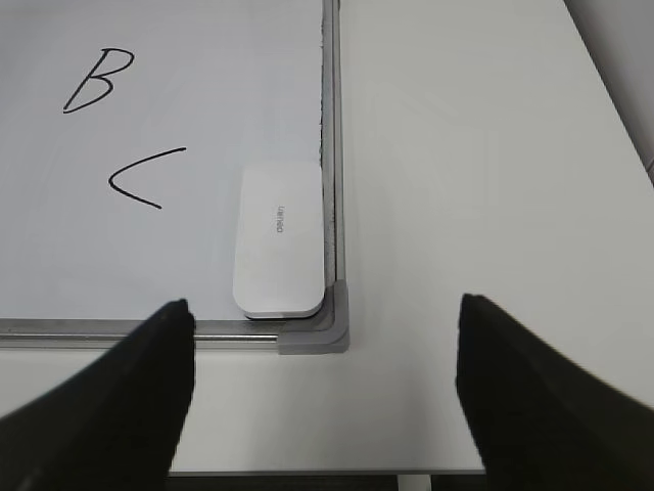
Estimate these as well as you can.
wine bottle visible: no
pixel of the eraser: <278, 240>
the surface at <441, 46> z distance from camera: 528 mm
